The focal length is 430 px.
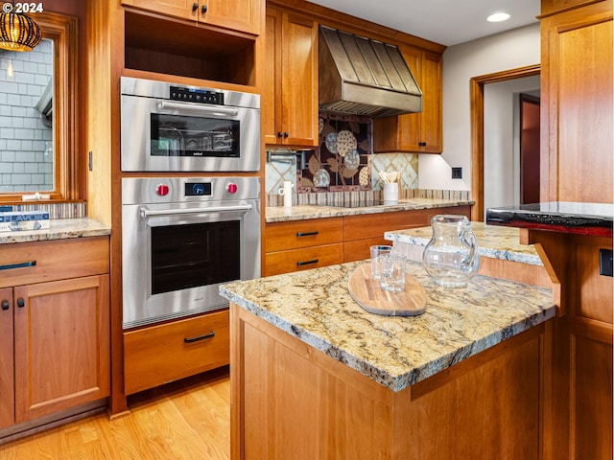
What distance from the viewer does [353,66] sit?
328 centimetres

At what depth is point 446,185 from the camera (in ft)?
14.1

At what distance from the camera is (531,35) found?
358 cm

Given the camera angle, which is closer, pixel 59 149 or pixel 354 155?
pixel 59 149

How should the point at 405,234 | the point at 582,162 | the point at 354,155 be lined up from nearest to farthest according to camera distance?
the point at 405,234
the point at 582,162
the point at 354,155

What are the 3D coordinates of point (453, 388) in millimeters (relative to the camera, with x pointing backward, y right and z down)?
(-890, 302, 327)

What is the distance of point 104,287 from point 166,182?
0.59 metres

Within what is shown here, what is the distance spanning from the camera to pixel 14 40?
209 centimetres

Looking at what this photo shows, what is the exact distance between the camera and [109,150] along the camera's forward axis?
2.04 meters

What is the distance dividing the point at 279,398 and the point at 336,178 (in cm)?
292

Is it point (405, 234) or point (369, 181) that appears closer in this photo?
point (405, 234)

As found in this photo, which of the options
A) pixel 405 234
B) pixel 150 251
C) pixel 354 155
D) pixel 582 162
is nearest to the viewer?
pixel 405 234

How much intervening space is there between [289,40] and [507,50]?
1994mm

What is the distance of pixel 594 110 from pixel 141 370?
3.13 meters

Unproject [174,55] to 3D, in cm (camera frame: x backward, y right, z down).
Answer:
(-271, -83, -110)

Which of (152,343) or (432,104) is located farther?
(432,104)

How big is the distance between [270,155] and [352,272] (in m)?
2.12

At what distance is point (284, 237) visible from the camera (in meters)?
2.73

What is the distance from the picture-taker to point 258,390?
1.15m

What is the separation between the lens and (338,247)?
3.02 meters

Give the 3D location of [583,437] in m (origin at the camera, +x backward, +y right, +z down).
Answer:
(-1.19, 0.77, 0.57)

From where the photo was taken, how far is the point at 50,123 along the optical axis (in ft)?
8.10

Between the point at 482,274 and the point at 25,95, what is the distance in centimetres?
252
